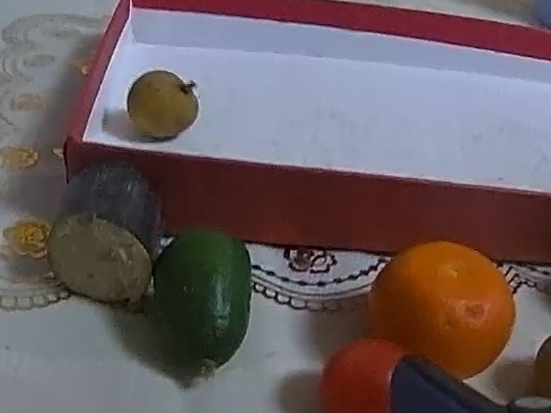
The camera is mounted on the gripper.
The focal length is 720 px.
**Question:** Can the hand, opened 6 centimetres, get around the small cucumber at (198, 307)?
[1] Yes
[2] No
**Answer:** 1

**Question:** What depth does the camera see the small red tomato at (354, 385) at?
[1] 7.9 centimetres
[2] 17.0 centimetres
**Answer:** 2

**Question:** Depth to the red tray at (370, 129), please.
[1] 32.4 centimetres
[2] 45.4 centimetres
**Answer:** 1

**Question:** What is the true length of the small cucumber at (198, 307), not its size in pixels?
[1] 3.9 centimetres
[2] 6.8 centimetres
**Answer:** 1

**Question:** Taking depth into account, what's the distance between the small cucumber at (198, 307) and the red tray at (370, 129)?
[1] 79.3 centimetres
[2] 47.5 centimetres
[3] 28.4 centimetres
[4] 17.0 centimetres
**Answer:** 4

